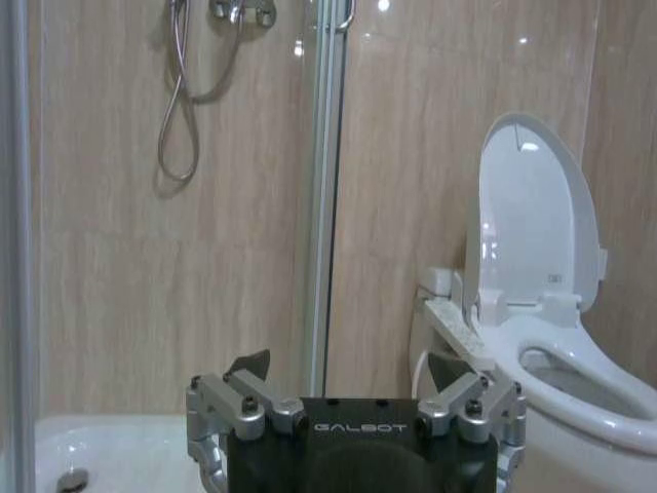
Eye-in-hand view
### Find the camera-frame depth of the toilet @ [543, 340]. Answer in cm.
94.2

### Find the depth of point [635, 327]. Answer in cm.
112.5

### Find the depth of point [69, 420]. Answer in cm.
100.3

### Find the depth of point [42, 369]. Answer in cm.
98.7

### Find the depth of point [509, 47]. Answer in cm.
127.9

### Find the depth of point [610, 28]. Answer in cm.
130.1

